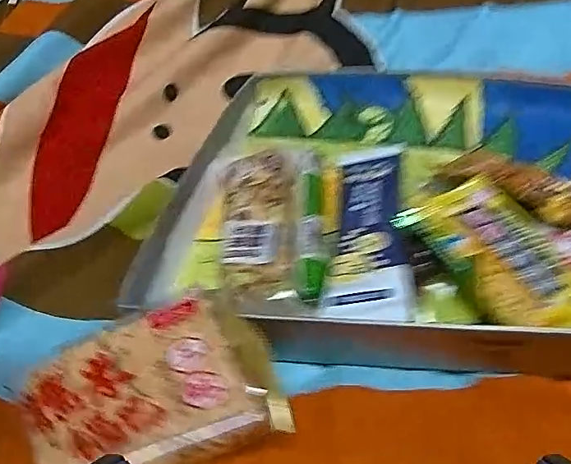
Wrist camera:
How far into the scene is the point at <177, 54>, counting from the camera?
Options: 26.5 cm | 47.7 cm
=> 47.7 cm
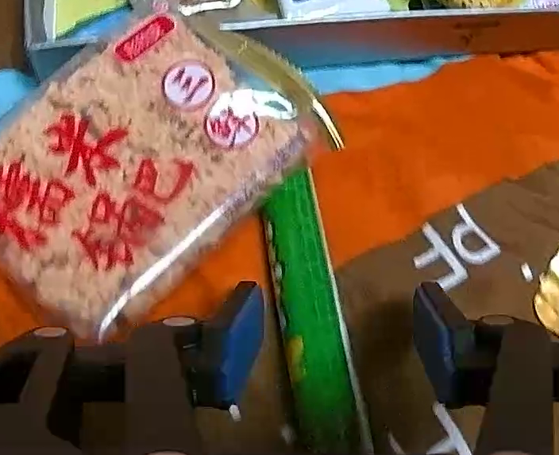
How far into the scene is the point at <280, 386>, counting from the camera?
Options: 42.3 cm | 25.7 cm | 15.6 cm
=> 15.6 cm
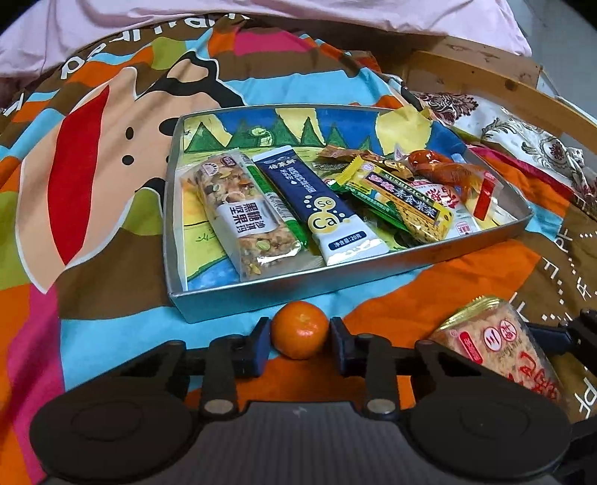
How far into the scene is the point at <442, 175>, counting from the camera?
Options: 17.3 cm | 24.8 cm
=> 24.8 cm
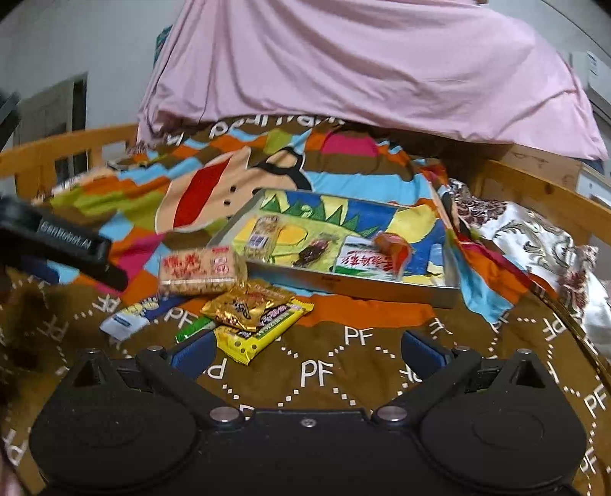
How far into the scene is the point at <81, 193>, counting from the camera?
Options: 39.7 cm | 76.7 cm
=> 39.7 cm
